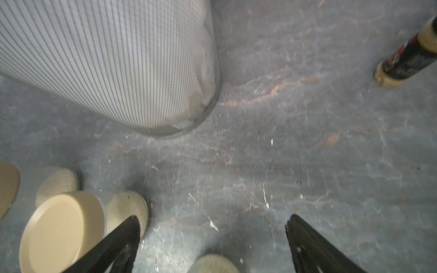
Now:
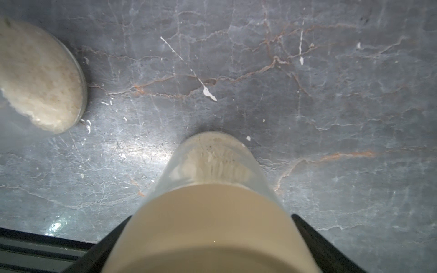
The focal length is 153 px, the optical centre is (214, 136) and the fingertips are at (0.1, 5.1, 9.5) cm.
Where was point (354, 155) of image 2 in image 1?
out of view
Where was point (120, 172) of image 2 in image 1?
out of view
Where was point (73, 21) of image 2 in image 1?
[150, 187]
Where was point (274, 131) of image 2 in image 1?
[259, 256]
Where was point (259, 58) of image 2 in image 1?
[241, 204]
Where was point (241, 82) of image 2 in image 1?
[232, 219]
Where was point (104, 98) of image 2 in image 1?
[155, 227]
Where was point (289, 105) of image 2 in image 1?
[266, 236]
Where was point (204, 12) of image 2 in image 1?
[210, 181]
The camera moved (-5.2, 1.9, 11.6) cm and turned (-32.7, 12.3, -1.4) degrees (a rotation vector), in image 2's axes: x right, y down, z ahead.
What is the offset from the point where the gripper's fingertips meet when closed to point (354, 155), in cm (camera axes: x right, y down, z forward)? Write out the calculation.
Match in image 1: out of view, so can't triangulate
Estimated depth ≈ 15.5 cm
Right of the camera ≈ 14.3 cm
Down from the camera ≈ 1.8 cm
From the fingertips = (right, down, depth) − fingertips = (14.3, 1.8, 15.5) − (0.1, 5.1, 9.5) = (14.2, -3.3, 6.0) cm
Would the fingertips close on that exact spot? no
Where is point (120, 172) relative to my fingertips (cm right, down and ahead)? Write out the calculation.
Match in image 1: out of view, so can't triangulate
Estimated depth ≈ 15.9 cm
Right of the camera ≈ -9.7 cm
Down from the camera ≈ 3.5 cm
From the fingertips = (right, down, depth) − fingertips = (-9.7, 3.5, 15.9) − (0.1, 5.1, 9.5) = (-9.8, -1.6, 6.4) cm
Would the fingertips close on that exact spot? no
